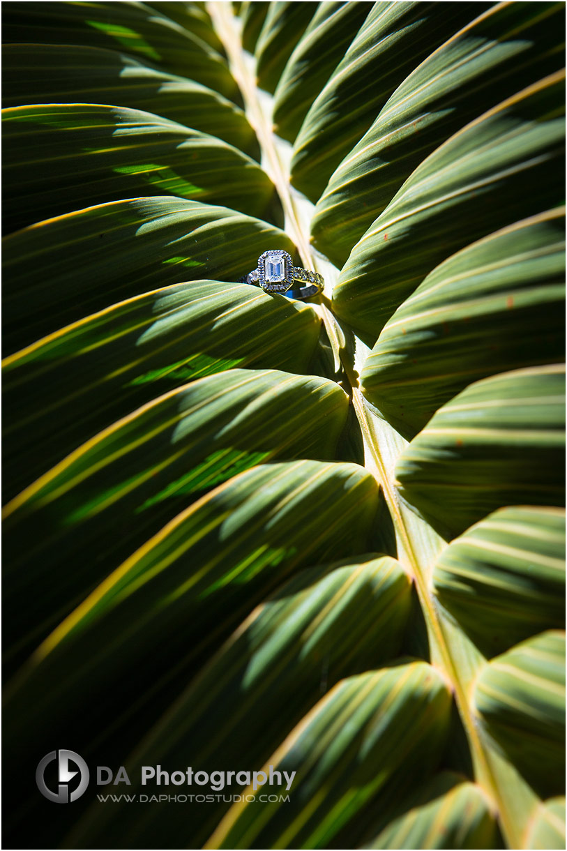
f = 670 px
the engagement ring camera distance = 184 mm
